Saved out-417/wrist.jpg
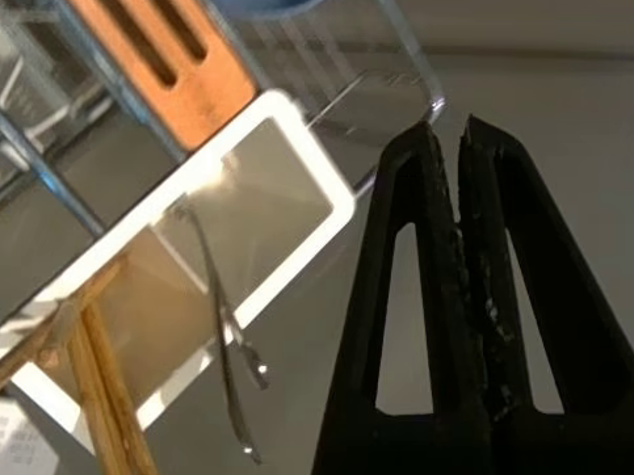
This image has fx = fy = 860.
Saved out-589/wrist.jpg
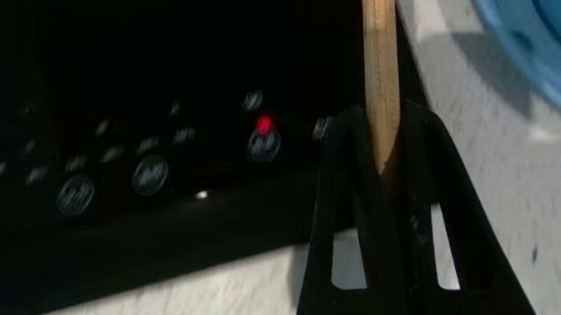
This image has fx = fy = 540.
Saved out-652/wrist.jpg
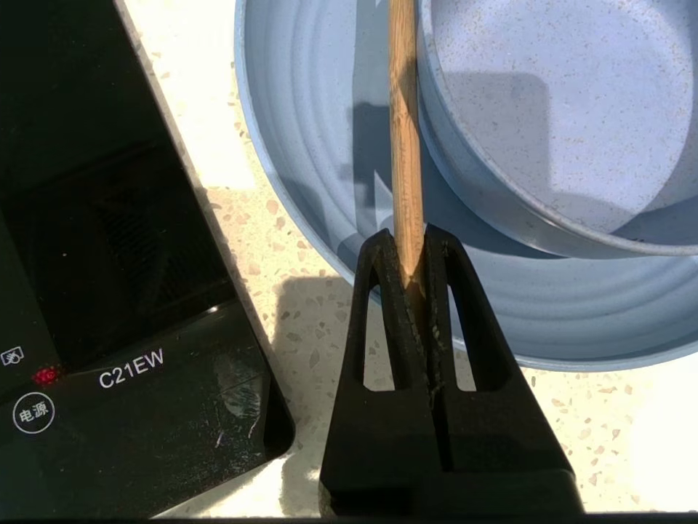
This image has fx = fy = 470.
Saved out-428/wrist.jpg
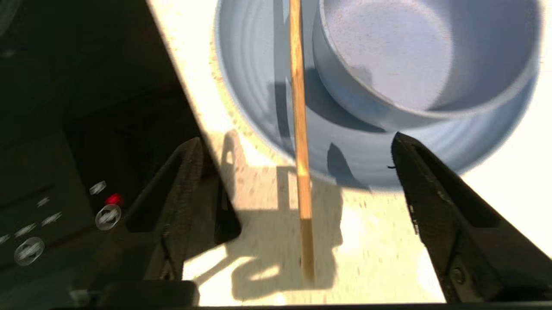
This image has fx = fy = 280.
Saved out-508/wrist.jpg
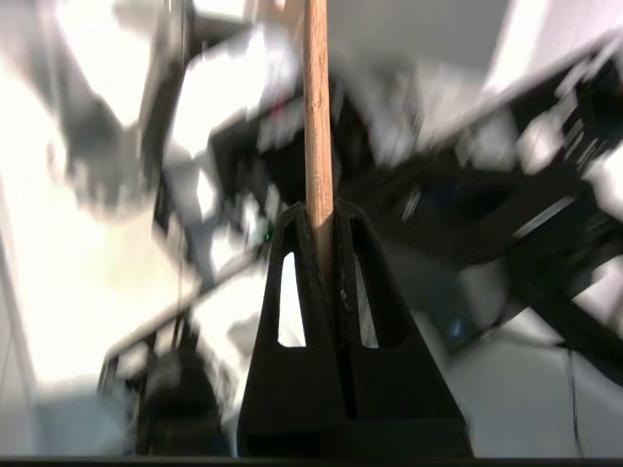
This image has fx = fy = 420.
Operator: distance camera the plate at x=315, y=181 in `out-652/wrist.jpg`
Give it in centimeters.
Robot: 15.1 centimeters
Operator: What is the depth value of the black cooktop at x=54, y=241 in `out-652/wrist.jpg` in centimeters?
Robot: 15.6 centimeters
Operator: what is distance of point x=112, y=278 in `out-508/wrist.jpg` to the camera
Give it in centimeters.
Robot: 100.2 centimeters
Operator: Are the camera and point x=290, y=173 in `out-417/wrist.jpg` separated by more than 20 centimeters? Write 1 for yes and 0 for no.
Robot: 1
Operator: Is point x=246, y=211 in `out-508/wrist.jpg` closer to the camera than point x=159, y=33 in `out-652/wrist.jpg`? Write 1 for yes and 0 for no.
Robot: 0
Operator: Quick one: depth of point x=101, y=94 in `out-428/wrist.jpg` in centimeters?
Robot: 17.9 centimeters
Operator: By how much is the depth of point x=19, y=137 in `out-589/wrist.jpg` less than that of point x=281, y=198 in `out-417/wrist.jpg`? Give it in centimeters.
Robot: 17.2 centimeters
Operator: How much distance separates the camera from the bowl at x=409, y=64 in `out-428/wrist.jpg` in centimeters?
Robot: 18.4 centimeters
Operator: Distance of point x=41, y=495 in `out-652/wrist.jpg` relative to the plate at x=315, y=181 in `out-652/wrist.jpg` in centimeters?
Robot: 12.4 centimeters
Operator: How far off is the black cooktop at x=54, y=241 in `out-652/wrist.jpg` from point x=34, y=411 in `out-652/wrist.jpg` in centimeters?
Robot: 5.3 centimeters
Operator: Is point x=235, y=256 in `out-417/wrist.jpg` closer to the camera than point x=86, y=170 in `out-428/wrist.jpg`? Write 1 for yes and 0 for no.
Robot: 0
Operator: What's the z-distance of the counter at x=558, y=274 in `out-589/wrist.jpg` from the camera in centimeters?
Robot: 19.9 centimeters
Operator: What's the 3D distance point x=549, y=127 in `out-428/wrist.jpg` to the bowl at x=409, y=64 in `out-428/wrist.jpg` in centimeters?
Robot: 10.6 centimeters
